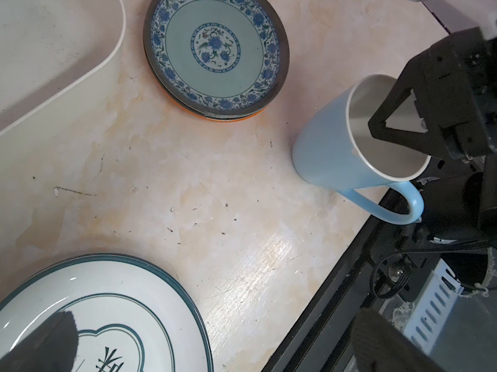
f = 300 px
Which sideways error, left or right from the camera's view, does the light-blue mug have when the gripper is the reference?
Right.
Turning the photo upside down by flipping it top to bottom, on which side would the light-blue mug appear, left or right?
Right.
